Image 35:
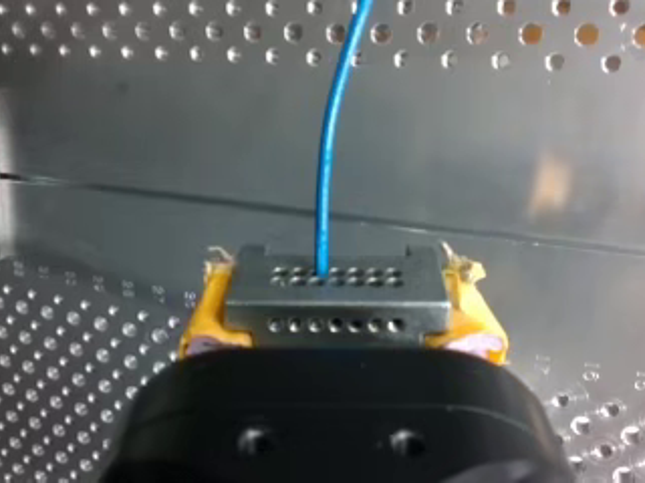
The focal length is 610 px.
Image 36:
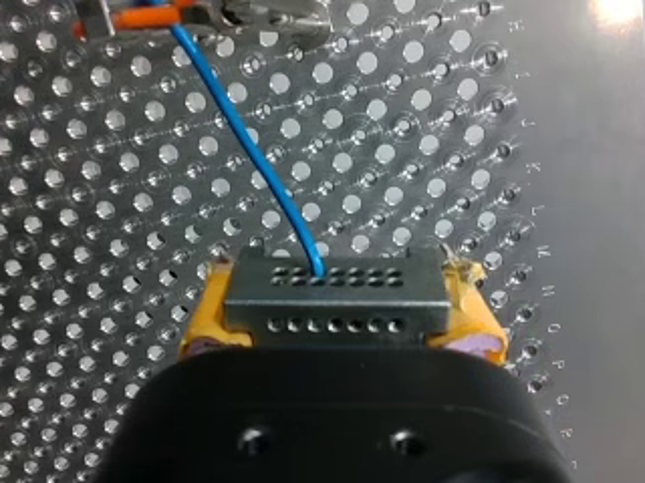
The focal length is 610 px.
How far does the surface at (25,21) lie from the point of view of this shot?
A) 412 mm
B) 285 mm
B)
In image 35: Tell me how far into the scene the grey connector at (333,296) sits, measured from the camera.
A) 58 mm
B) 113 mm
B)
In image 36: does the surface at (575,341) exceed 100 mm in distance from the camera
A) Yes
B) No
A)
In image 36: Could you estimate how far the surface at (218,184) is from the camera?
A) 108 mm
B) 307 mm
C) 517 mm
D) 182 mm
B)
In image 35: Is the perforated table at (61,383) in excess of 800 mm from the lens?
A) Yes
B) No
B)
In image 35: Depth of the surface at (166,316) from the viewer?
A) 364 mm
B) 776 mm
A)
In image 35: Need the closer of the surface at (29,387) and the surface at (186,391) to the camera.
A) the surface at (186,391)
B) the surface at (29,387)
A)
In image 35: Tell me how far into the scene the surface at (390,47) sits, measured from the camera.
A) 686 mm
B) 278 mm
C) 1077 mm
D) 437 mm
B)
